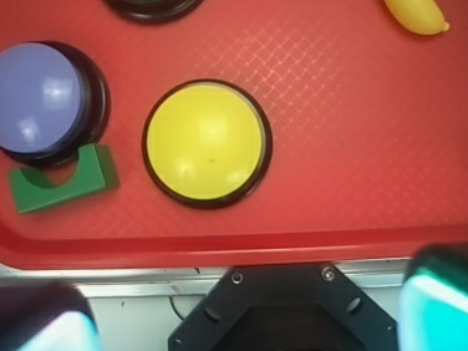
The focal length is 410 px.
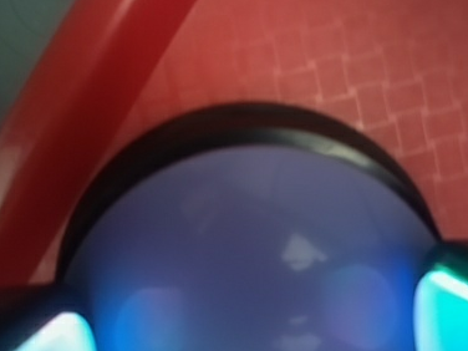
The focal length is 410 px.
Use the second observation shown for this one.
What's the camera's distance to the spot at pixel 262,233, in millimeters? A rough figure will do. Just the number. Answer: 68
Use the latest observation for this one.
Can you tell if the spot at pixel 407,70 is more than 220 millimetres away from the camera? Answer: nope
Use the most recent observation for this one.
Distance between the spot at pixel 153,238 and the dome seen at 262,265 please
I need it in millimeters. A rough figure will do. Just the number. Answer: 18
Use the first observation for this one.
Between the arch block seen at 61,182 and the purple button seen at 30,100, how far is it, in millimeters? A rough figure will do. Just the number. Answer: 59
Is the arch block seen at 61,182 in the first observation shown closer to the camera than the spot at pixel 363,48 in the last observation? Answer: nope
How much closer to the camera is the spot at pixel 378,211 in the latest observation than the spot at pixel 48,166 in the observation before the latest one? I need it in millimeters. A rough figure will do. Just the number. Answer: 210
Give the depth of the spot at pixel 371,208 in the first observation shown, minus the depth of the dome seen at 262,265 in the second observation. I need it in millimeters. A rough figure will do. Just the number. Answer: 213
